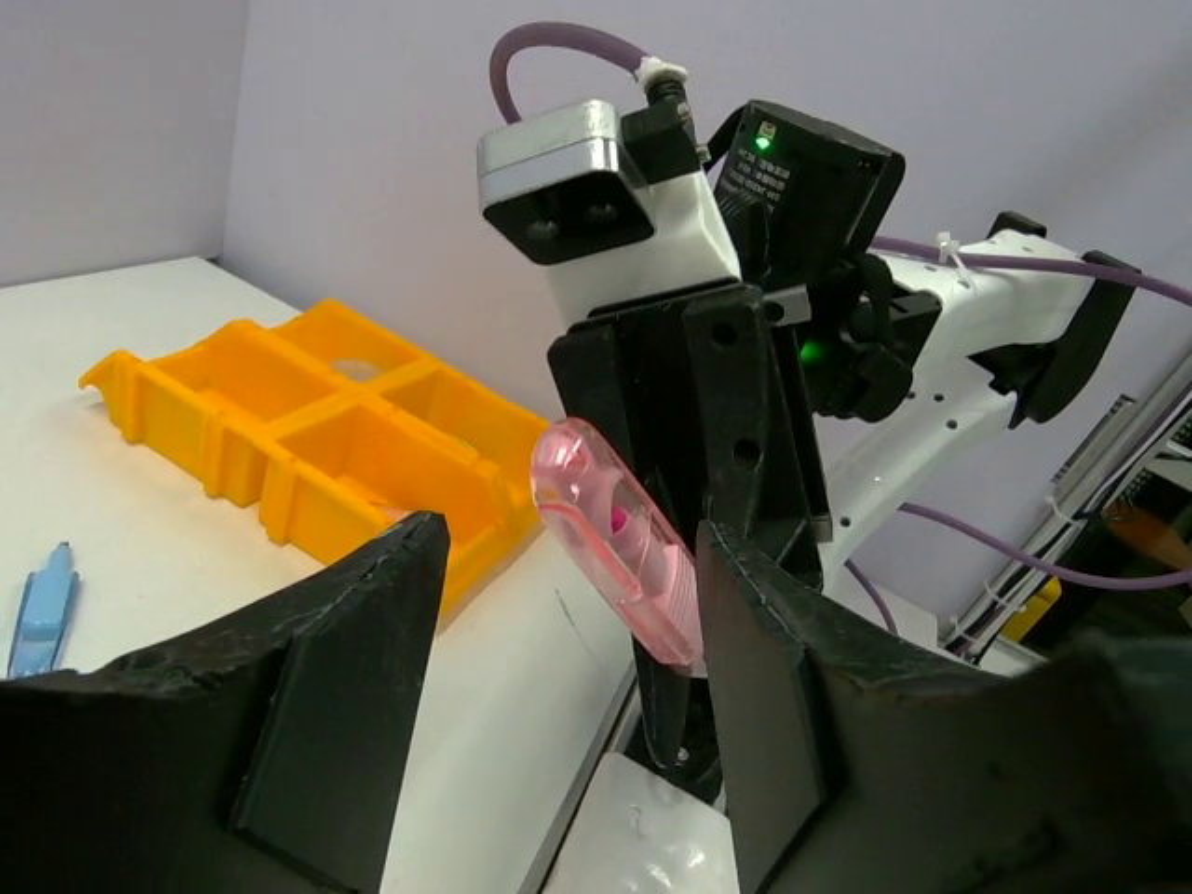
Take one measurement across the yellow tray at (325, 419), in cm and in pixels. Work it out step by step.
Physical size ≈ 33.9 cm
Opposite edges: (187, 350), (516, 543)
Size in pixels = √((516 - 187)² + (543 - 350)²) = 381 px
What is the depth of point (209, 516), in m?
0.551
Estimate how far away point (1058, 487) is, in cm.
69.5
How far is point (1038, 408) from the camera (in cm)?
49.4
